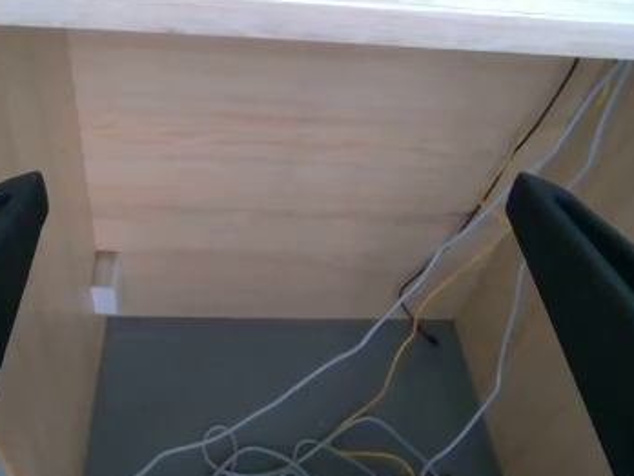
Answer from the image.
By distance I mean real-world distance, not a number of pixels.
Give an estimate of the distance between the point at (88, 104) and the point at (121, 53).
About 9.4 cm.

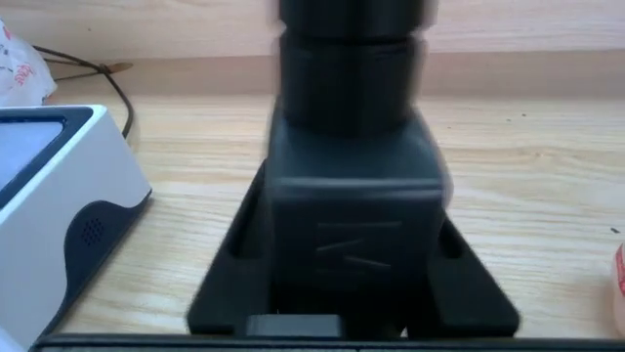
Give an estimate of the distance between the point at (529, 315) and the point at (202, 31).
About 46.8 cm.

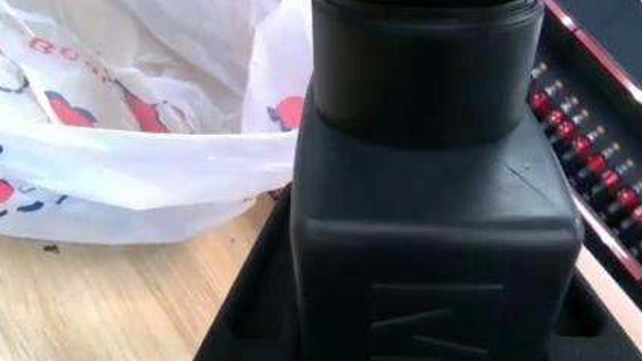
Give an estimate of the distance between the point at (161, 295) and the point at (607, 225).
About 178.7 cm.

